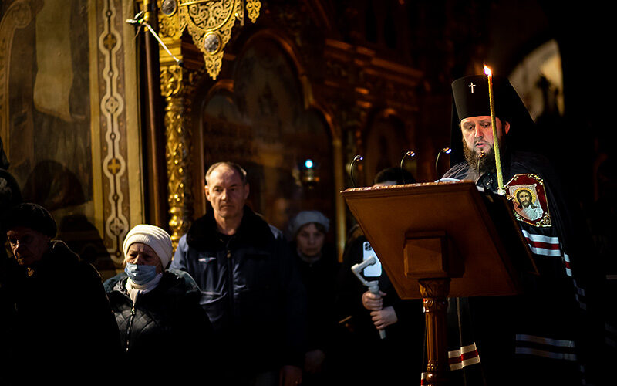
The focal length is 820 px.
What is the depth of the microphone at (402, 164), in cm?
340.0
